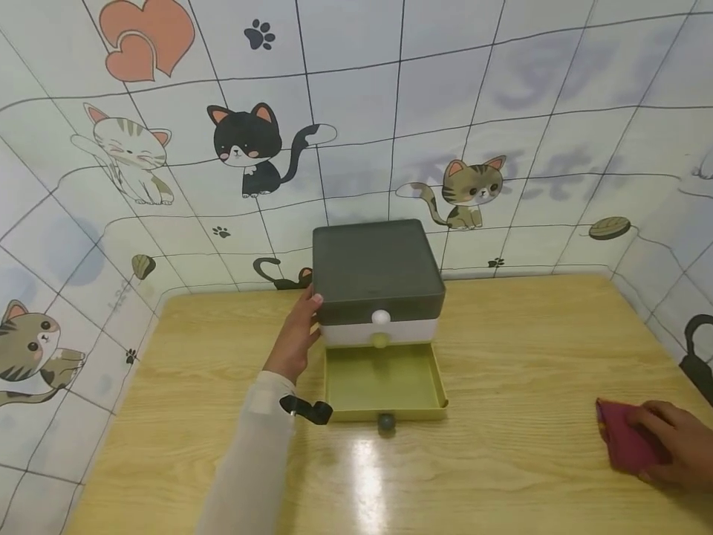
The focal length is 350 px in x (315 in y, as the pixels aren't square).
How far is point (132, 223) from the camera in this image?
62.8 centimetres

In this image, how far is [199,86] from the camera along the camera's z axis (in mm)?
452

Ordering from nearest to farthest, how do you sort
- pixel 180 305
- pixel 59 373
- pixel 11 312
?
pixel 11 312 → pixel 59 373 → pixel 180 305

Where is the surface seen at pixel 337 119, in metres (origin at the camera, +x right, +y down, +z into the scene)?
(-0.028, -0.237, 0.507)

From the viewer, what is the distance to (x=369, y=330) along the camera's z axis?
1.940 ft

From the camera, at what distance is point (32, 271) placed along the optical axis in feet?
1.46

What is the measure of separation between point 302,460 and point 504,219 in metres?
0.60

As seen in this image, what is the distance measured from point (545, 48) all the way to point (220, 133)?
455mm

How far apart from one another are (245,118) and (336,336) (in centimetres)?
40.1

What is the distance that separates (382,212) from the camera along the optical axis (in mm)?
685

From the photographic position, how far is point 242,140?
1.718ft

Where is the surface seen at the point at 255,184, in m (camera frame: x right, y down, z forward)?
(-0.171, -0.157, 0.583)

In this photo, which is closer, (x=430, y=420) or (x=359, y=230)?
(x=430, y=420)

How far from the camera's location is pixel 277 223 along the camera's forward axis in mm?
655

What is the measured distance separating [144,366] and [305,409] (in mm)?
433

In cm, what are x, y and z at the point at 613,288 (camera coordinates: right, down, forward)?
(53.8, 5.0, 80.9)

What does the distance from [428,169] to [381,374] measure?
0.41m

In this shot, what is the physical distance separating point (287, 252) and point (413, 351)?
32.5 cm

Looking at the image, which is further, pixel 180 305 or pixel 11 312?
pixel 180 305

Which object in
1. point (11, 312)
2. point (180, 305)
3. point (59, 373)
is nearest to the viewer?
point (11, 312)

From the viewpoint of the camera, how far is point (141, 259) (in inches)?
27.12

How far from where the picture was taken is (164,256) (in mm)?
706
